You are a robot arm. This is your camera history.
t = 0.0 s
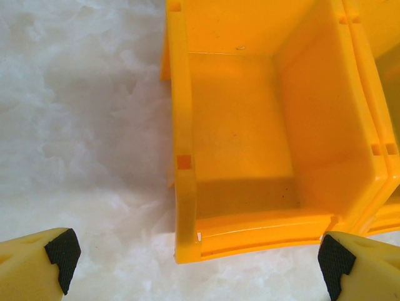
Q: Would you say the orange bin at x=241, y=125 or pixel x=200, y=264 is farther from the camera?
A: The orange bin at x=241, y=125
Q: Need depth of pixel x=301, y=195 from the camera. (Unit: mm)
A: 206 millimetres
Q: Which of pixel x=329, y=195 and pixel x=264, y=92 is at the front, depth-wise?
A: Pixel x=329, y=195
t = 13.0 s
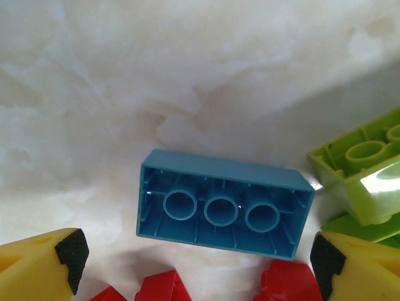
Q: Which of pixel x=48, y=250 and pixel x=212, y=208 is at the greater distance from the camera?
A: Pixel x=212, y=208
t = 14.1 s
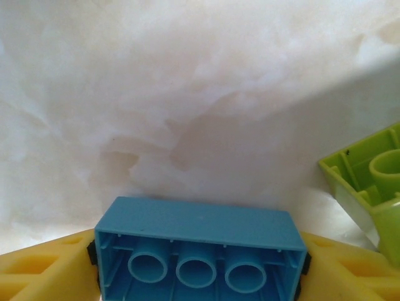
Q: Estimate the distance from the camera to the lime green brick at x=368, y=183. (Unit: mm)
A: 78 millimetres
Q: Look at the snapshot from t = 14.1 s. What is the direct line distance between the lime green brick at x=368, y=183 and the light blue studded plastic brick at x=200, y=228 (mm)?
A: 56 millimetres
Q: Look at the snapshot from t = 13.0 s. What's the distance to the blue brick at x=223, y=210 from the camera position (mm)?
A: 99 millimetres
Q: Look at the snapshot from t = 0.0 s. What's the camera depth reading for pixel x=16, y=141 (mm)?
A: 179 millimetres
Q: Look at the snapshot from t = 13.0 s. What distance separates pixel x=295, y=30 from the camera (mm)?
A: 94 millimetres
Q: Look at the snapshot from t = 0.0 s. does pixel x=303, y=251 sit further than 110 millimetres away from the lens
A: Yep
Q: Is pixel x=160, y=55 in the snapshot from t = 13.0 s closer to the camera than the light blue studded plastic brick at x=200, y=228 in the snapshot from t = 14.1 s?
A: Nope
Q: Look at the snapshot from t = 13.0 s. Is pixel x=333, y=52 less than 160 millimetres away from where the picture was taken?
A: Yep
